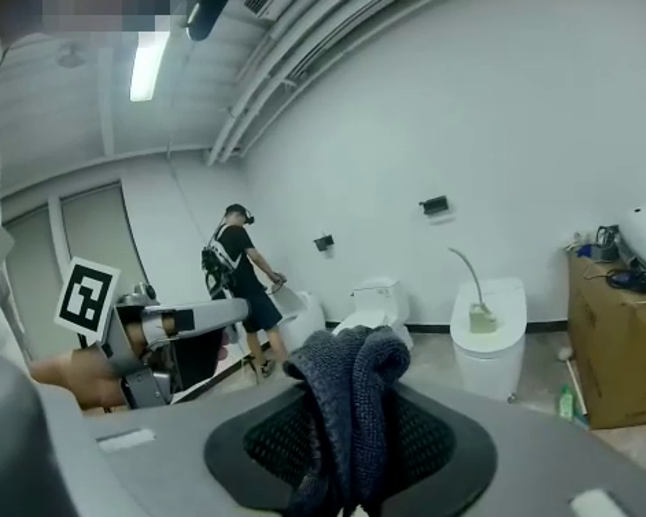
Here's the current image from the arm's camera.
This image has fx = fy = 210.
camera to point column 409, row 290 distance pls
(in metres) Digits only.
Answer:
1.68
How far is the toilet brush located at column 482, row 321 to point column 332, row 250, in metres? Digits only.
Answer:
1.59
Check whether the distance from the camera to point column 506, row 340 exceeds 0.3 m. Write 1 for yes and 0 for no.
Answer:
1
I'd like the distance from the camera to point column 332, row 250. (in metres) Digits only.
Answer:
2.16
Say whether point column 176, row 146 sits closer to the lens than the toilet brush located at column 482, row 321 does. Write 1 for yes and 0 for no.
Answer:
0
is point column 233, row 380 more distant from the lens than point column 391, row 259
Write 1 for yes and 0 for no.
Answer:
1
